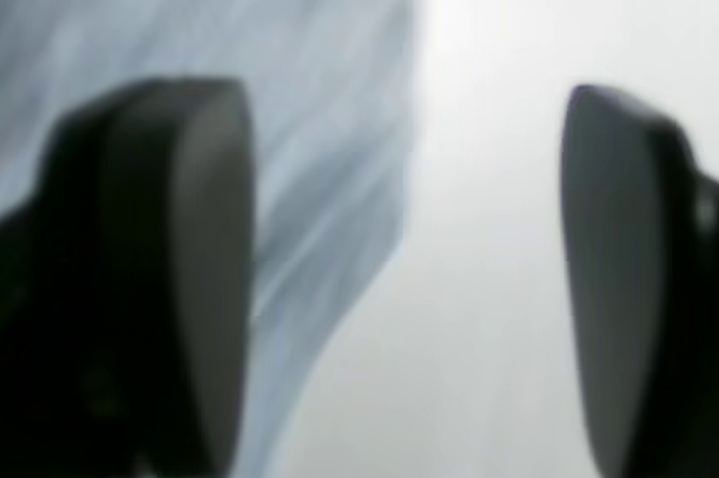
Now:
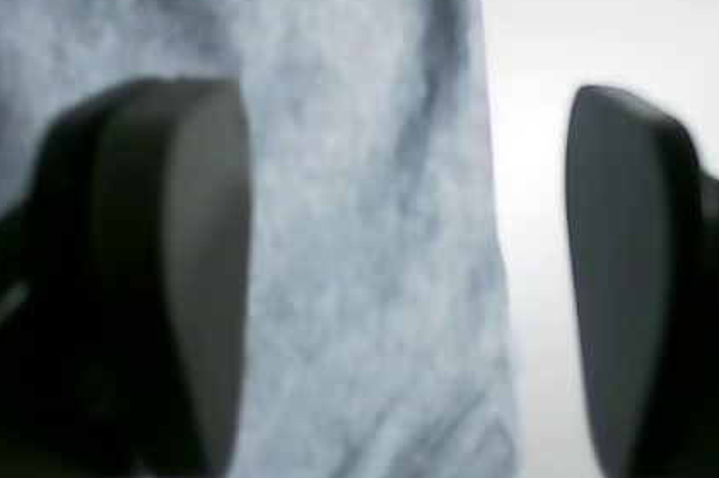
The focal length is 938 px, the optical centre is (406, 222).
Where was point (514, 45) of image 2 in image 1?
out of view
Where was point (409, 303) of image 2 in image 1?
[324, 27]
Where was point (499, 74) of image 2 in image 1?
out of view
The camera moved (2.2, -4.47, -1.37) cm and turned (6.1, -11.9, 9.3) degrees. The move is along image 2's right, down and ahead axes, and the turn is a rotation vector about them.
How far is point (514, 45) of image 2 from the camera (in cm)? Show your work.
In image 1: out of view, so can't triangulate
Estimated depth ≈ 28.5 cm
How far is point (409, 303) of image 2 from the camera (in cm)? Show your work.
In image 1: (324, 27)
Lens distortion: small
Without the rotation = (324, 27) rotated by (-6.1, 11.9, -9.3) degrees = (497, 129)
Parallax in y = 129 - 303 = -174 px
Pixels from centre = 129 - 222 = -93 px
Depth = (focal length × move down - pixels from centre × move ahead) / parallax = (938 × (-4.47) - (-93) × (-1.37)) / (-174) = (-4192.86 - 127.41) / (-174) = -4320.27 / (-174) = 24.8 cm
